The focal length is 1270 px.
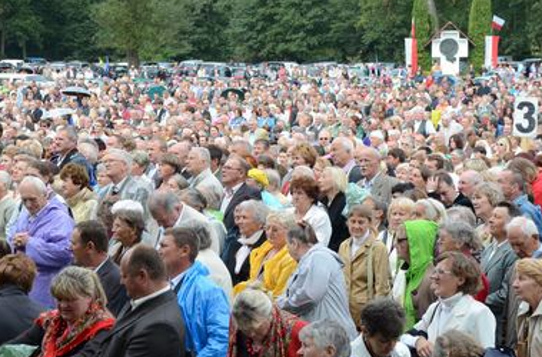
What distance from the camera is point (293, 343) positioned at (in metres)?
6.12

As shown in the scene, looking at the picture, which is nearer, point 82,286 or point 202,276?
point 82,286

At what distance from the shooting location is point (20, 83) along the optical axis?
4371cm

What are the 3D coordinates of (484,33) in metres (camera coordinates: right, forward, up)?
(9.67, 58.16, 6.58)

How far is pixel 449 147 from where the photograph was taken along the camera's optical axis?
1679cm

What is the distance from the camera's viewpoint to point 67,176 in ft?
32.7

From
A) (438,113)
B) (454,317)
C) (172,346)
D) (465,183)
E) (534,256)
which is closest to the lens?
(172,346)

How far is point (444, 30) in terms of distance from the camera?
4909 cm

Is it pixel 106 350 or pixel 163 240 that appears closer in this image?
pixel 106 350

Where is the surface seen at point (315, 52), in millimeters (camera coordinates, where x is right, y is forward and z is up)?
(2423, 69950, 6918)

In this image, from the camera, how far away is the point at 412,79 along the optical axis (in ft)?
150

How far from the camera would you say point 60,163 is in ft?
43.4

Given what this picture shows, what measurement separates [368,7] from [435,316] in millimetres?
60686

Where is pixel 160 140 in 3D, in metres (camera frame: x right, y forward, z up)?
(-1.30, 15.05, 0.45)

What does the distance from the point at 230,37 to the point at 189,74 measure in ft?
53.1

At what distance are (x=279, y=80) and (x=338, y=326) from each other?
1593 inches

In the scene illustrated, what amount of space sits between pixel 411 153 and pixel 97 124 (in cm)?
832

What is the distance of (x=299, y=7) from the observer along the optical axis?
227ft

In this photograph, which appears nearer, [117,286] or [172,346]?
[172,346]

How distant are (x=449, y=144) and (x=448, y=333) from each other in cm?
1183

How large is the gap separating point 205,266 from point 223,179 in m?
3.74

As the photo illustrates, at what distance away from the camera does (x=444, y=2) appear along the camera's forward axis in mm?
67359

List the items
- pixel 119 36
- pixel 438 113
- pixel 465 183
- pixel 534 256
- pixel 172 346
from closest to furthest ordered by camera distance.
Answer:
pixel 172 346, pixel 534 256, pixel 465 183, pixel 438 113, pixel 119 36
